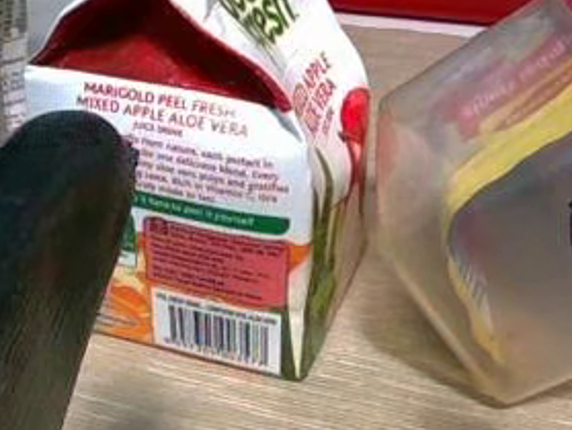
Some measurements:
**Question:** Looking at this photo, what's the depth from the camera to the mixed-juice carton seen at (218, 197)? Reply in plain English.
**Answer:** I'd estimate 17.3 centimeters.

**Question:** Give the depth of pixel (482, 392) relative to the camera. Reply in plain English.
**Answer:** Roughly 19.4 centimeters.

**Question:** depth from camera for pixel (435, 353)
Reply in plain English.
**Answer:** The camera is 20.5 centimeters from pixel (435, 353).

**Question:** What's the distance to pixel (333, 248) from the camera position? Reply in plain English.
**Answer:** It's about 19.2 centimeters away.

